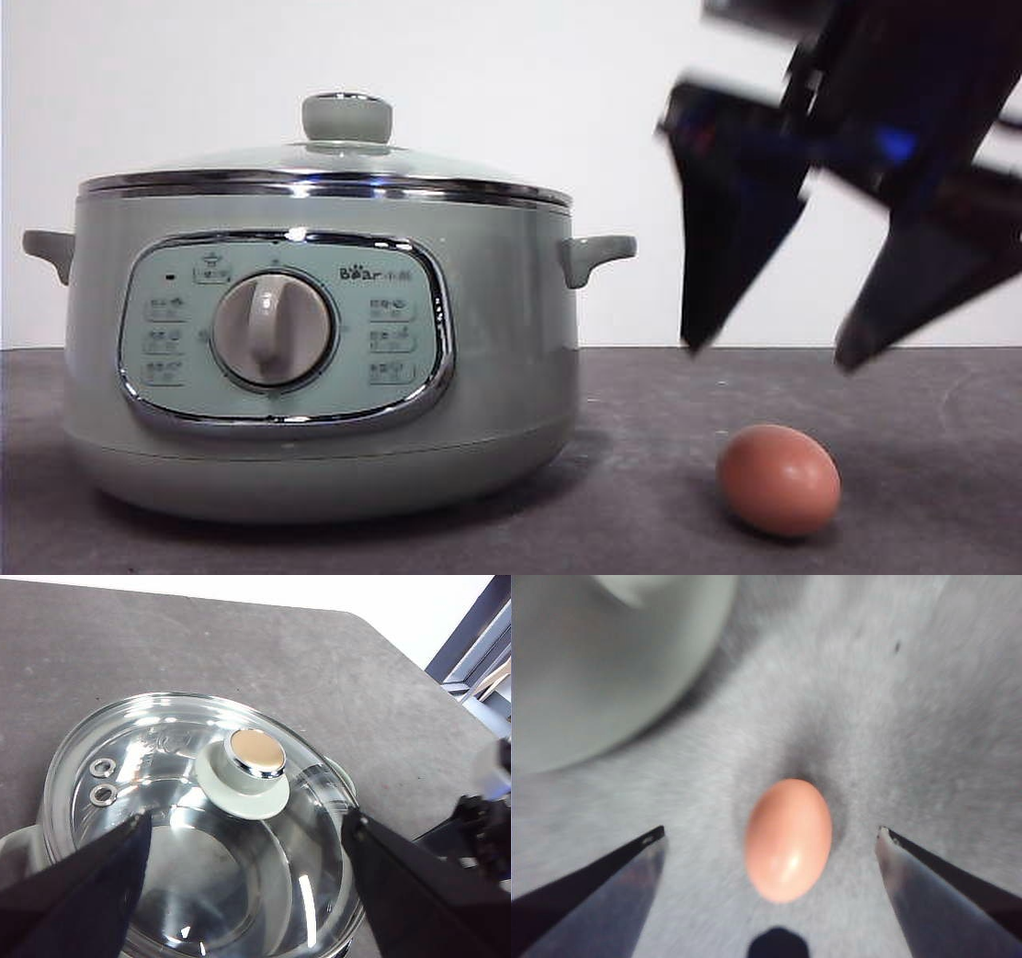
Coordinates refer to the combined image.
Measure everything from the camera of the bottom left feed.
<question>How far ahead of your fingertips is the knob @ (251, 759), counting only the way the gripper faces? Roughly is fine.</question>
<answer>5 in</answer>
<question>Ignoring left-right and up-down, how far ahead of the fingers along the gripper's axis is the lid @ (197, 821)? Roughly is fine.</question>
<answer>9 in</answer>
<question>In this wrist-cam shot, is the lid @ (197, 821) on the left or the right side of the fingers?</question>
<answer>Left</answer>
